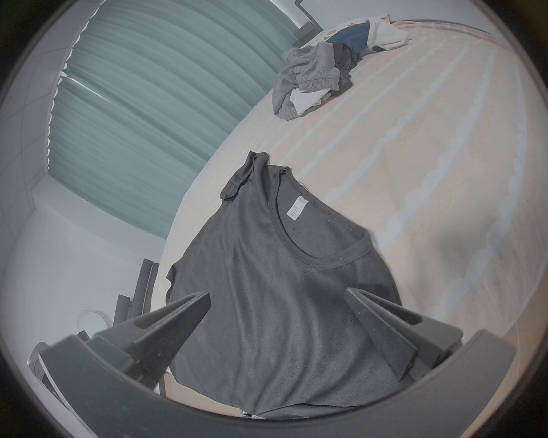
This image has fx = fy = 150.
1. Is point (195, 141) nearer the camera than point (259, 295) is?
No
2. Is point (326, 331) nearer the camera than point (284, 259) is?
Yes
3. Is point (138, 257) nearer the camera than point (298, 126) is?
No
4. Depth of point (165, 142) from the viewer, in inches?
It's roughly 49.4 in from the lens.
